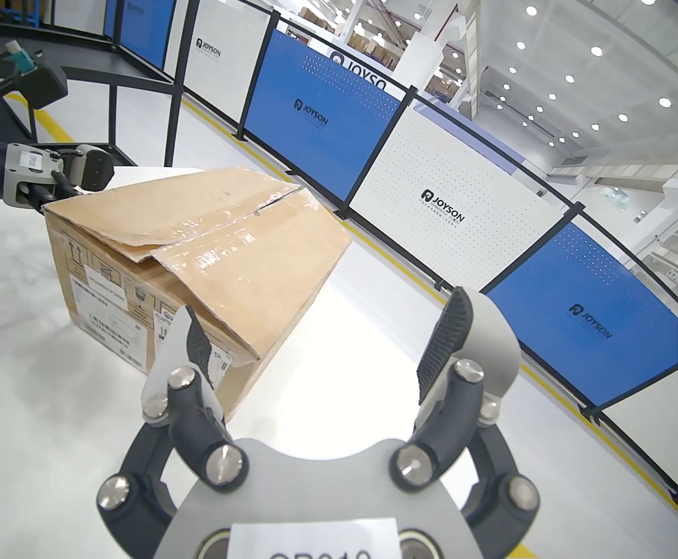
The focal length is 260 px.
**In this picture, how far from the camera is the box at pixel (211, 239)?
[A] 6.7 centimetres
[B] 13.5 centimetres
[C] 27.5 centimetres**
C

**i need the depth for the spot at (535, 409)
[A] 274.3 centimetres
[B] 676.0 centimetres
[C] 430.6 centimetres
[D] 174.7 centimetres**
D

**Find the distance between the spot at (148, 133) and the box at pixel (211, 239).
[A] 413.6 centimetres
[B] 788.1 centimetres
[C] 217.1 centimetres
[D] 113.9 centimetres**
C

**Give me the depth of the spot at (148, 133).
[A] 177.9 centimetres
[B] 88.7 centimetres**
A

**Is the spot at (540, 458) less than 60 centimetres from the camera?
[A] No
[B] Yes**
A

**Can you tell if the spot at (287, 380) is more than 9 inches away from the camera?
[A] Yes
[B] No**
A

